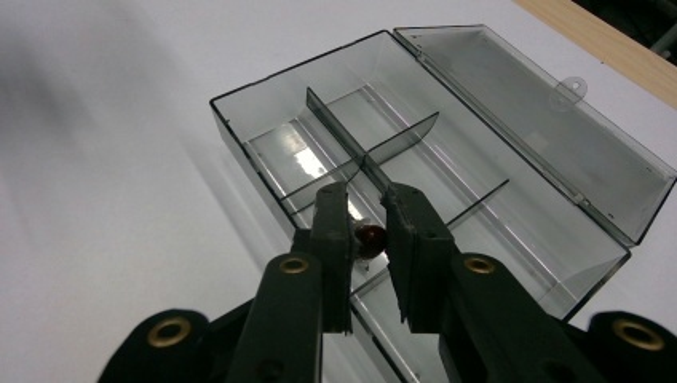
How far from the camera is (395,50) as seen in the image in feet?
0.733

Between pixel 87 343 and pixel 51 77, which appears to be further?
pixel 51 77

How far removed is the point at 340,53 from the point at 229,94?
0.241 ft

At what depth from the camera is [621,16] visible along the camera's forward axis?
4.706 feet

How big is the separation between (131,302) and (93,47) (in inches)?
7.78

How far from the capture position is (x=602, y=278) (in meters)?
0.150

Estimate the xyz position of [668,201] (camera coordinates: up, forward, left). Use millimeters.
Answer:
(-7, 228, -219)

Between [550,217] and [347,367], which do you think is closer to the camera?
[347,367]

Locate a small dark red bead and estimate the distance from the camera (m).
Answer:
(369,236), 0.098 m

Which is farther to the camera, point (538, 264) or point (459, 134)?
point (459, 134)

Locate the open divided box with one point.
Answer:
(264, 112)

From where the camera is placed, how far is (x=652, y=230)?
0.710 ft

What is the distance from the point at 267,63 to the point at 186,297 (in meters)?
0.175

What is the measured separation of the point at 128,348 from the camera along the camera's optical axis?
0.053 m

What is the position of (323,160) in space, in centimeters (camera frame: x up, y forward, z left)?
(1.9, 22.2, 0.9)

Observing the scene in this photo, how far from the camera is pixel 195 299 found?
0.576 ft

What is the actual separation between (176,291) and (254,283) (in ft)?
0.129

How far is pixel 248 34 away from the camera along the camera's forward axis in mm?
275

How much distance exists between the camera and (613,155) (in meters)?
0.244
